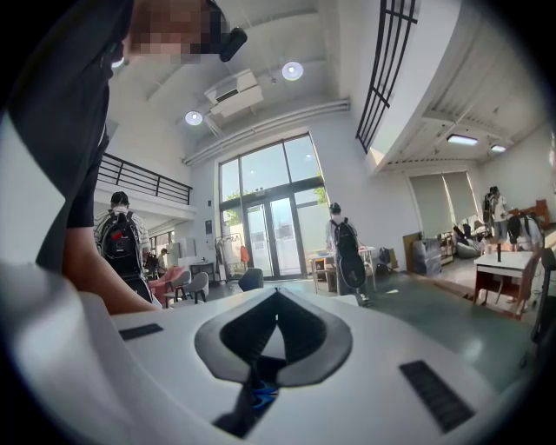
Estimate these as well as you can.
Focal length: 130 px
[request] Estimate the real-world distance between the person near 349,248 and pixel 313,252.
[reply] 1.90 meters
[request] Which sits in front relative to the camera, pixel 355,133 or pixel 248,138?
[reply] Pixel 355,133
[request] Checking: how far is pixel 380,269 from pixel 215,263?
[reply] 4.76 meters
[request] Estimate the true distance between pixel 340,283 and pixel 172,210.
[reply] 5.12 meters
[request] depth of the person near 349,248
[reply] 1.69 meters
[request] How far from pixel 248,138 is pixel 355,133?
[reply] 3.59 meters
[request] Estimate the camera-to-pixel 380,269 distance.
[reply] 2.52 meters
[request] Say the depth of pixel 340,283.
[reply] 1.90 meters
